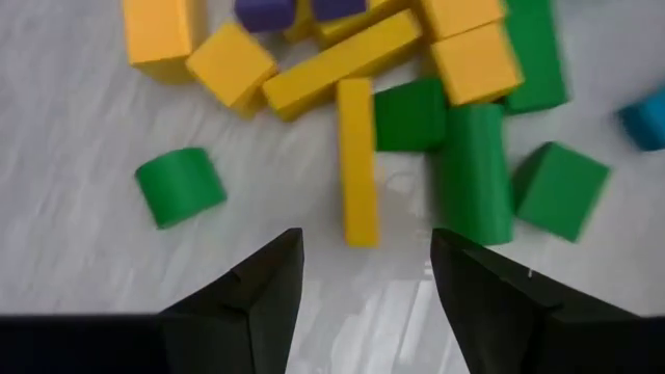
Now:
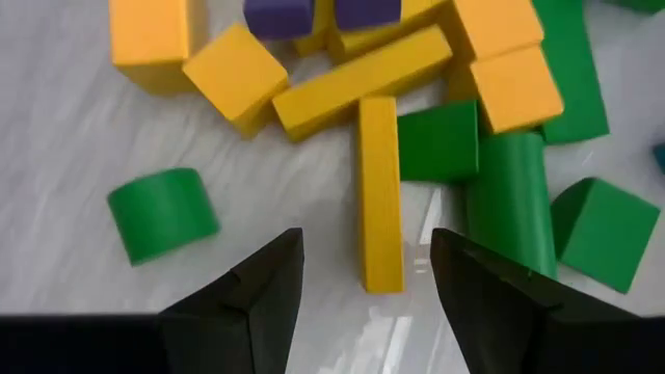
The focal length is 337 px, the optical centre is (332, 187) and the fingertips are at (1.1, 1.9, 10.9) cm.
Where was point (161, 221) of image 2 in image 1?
[179, 194]
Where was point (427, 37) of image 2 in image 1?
[395, 22]
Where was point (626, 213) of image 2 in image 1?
[577, 173]
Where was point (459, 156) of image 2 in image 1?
[425, 128]
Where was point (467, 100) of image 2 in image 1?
[430, 77]
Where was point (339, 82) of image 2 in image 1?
[319, 67]
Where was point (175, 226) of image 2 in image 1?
[190, 198]
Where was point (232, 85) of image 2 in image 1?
[228, 75]
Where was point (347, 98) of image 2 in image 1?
[327, 80]
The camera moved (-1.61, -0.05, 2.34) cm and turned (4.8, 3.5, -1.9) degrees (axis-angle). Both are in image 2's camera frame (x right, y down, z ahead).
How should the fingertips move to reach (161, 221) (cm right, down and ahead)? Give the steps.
Match in image 1: (179, 194)
Lens distortion: small
With the camera's turn undone = (179, 194) rotated by (-4.8, -3.5, 1.9) degrees = (152, 217)
Parallax in x = 152 - 161 = -9 px, too small to triangulate
Depth ≈ 12.8 cm
Right of the camera = (x - centre x) × depth / focal length = (161 - 332) × 12.8 / 337 = -6.5 cm
Down from the camera = (y - centre y) × depth / focal length = (221 - 187) × 12.8 / 337 = 1.3 cm
Offset = (right, down, depth) - fingertips = (-6.5, 1.3, 12.8) - (1.1, 1.9, 10.9) = (-7.6, -0.6, 1.9) cm
If I closed now, would that point be between the fingertips? no
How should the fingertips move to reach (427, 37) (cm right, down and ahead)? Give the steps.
Match in image 1: (395, 22)
Lens distortion: small
With the camera's turn undone = (395, 22) rotated by (-4.8, -3.5, 1.9) degrees = (377, 59)
Parallax in x = 377 - 427 = -50 px
Pixels from centre = 377 - 332 = 45 px
Depth = (focal length × move right - pixels from centre × move ahead) / parallax = (337 × (-1.61) - 45 × 2.34) / (-50) = (-542.57 - 105.3) / (-50) = -647.87 / (-50) = 13.0 cm
Right of the camera = (x - centre x) × depth / focal length = (427 - 332) × 13.0 / 337 = 3.7 cm
Down from the camera = (y - centre y) × depth / focal length = (37 - 187) × 13.0 / 337 = -5.8 cm
Offset = (right, down, depth) - fingertips = (3.7, -5.8, 13.0) - (1.1, 1.9, 10.9) = (2.6, -7.7, 2.1) cm
If I closed now, would that point be between the fingertips? no
